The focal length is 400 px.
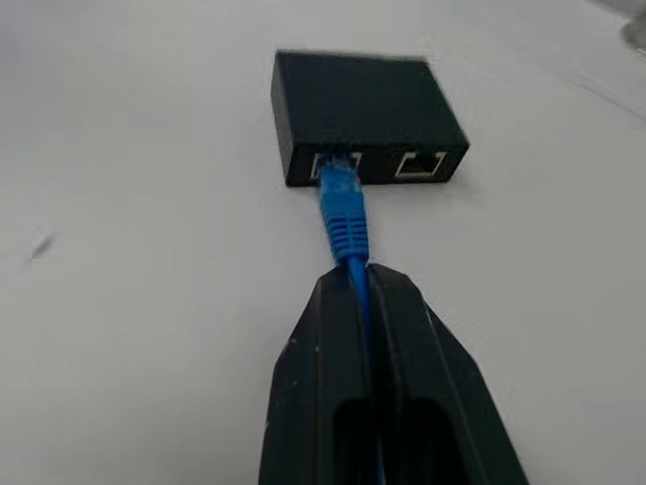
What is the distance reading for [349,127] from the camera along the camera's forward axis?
0.401 feet

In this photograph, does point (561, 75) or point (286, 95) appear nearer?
point (286, 95)

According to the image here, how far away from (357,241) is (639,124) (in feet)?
0.655

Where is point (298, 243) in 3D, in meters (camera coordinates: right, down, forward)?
(-0.006, 0.000, 0.119)

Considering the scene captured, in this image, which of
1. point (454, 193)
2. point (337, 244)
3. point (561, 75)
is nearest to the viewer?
point (337, 244)

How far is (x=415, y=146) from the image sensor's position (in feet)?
0.412

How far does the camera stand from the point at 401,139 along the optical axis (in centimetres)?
12.4

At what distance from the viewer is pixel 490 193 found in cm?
14.6

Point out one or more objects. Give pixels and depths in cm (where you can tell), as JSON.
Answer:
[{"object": "thin bright blue Ethernet cable", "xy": [345, 217]}, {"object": "small matte black rectangular box", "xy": [357, 106], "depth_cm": 12.9}]

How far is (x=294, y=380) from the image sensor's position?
0.063 metres

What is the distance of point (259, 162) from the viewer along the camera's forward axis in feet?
0.442

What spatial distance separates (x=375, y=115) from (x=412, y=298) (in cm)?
7.4

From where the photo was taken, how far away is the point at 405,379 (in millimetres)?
60

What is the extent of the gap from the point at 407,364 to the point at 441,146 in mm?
87

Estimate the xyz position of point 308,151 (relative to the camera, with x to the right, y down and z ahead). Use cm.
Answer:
(-0.3, -2.7, 11.8)

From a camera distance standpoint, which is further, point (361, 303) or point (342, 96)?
point (342, 96)

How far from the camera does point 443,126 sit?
0.132 meters

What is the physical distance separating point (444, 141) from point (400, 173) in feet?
0.056
